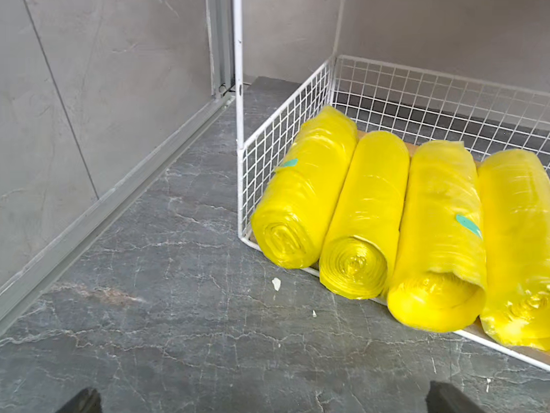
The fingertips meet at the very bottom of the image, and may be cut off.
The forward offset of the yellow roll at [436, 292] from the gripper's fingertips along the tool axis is 10 cm.
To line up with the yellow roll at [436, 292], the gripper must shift right.
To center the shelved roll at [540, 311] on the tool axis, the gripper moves 15 cm to the right and 4 cm down.
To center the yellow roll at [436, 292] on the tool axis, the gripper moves 10 cm to the right and 4 cm down.
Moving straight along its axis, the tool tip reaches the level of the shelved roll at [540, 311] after 9 cm.
